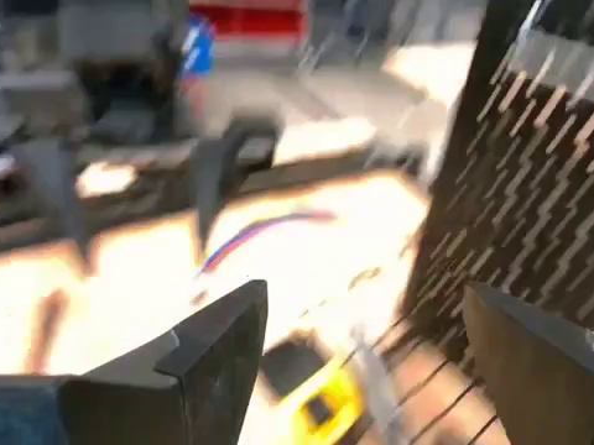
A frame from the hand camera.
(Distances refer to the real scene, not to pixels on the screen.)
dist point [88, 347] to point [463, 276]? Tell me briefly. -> The distance of point [88, 347] from point [463, 276] is about 370 mm.
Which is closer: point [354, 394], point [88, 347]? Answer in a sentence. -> Weighing point [354, 394] against point [88, 347] for camera distance, the nearer is point [354, 394].
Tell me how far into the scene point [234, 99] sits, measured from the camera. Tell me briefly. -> Point [234, 99] is at a depth of 2949 mm.
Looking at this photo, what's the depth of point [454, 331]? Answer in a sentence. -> The distance from the camera to point [454, 331] comes out to 358 mm.
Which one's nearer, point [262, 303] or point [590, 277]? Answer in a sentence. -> Between point [590, 277] and point [262, 303], the nearer to the camera turns out to be point [262, 303].
